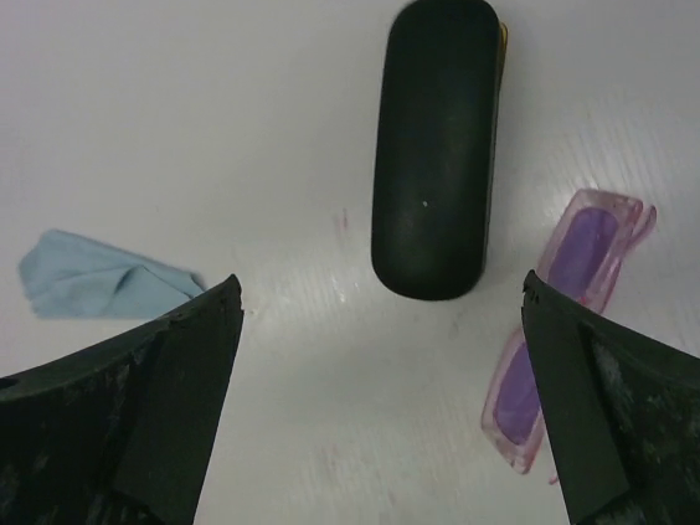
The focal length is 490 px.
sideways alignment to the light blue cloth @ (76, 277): 22 cm left
